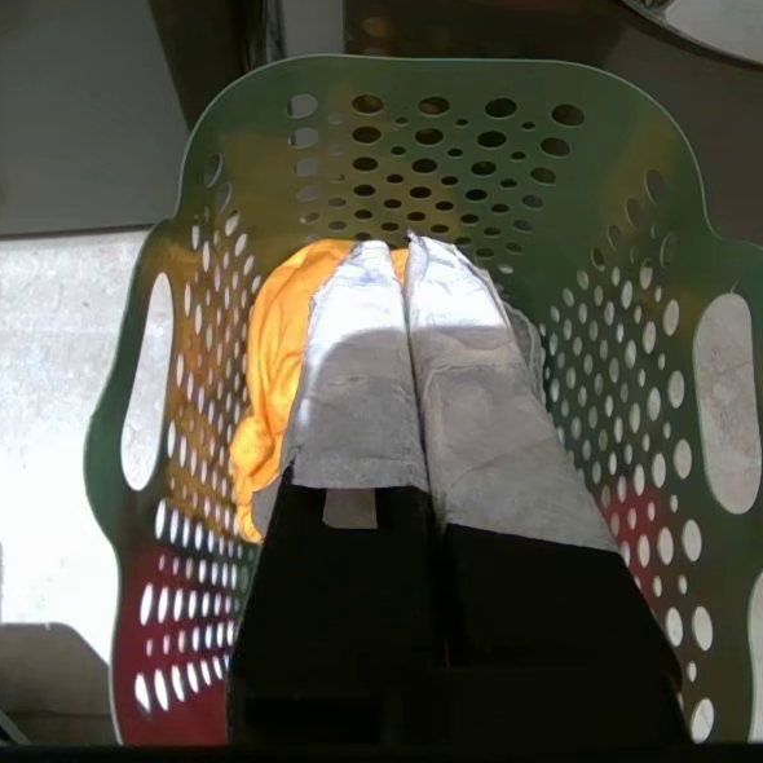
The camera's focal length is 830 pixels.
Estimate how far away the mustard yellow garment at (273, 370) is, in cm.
58.8
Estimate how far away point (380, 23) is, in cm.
48.2
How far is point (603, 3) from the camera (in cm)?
43.6
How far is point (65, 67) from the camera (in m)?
0.545
